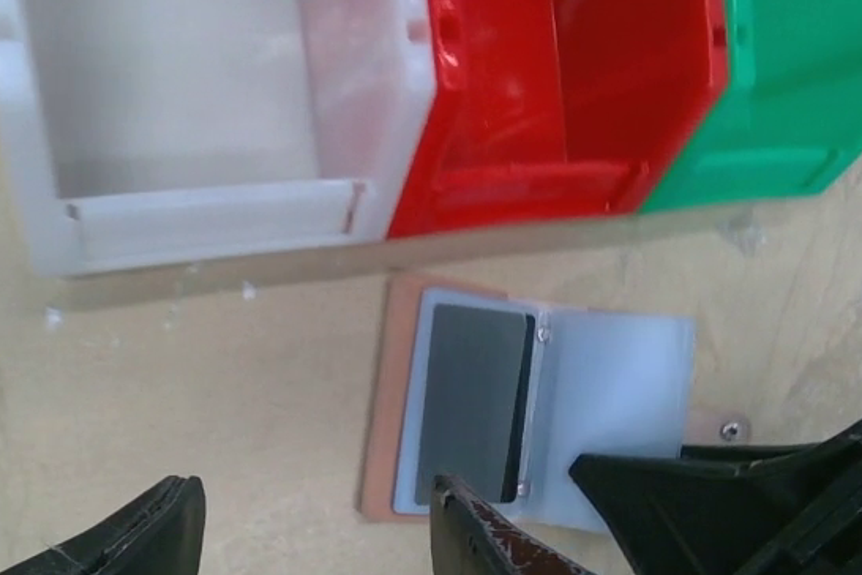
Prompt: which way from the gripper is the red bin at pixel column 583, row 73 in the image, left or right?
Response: Right.

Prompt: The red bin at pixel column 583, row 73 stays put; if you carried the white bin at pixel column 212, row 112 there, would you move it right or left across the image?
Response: Right.

